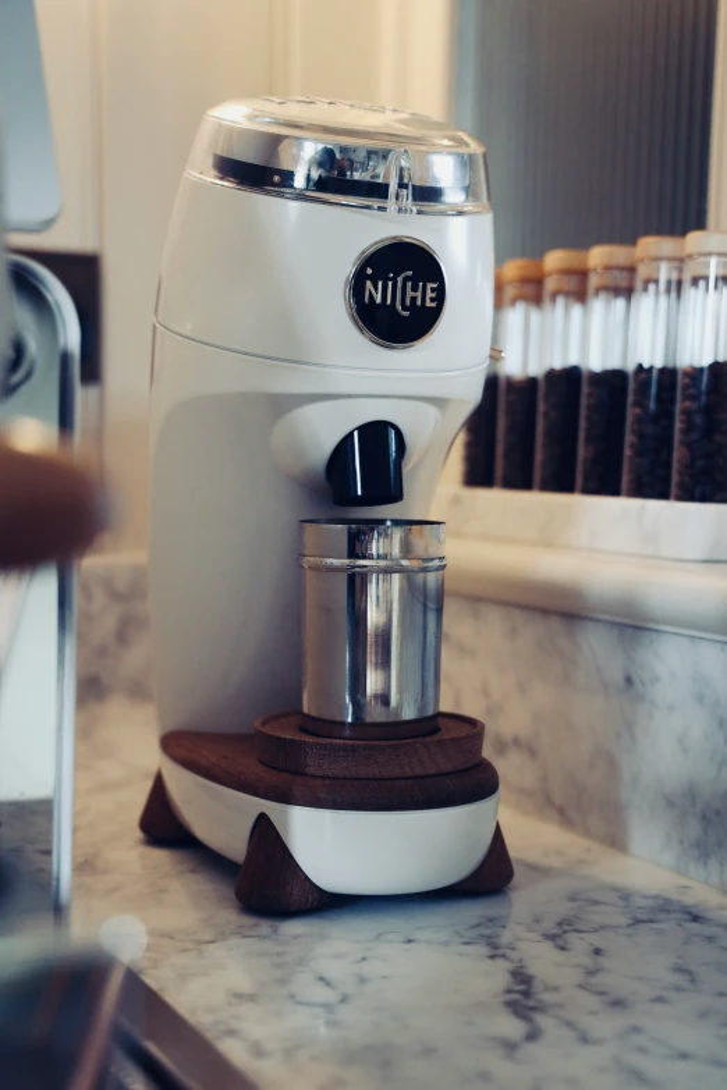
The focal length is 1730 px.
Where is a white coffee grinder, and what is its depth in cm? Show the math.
Pixel: (336, 454)
Opposite edges: (314, 905), (319, 103)
Apparent size = √((319 - 314)² + (905 - 103)²) = 802 px
Physical size ≈ 31.5 cm
Depth = focal length · physical size / apparent size = 1730 · 31.5 / 802 = 67.9 cm
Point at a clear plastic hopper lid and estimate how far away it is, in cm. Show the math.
Pixel: (341, 156)
Opposite edges: (197, 139), (486, 173)
Apparent size = √((486 - 197)² + (173 - 139)²) = 291 px
Physical size ≈ 11.3 cm
Depth = focal length · physical size / apparent size = 1730 · 11.3 / 291 = 67.2 cm
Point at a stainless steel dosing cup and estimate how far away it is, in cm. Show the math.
Pixel: (372, 618)
Opposite edges: (369, 721), (373, 519)
Apparent size = √((373 - 369)² + (721 - 519)²) = 202 px
Physical size ≈ 7.9 cm
Depth = focal length · physical size / apparent size = 1730 · 7.9 / 202 = 67.7 cm
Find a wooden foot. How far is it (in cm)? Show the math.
Pixel: (275, 876)
Opposite edges: (251, 834), (298, 911)
Apparent size = √((298 - 251)² + (911 - 834)²) = 90 px
Physical size ≈ 3.5 cm
Depth = focal length · physical size / apparent size = 1730 · 3.5 / 90 = 67.3 cm
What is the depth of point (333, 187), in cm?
66.6
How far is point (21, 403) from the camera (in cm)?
55.7
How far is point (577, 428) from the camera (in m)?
0.885
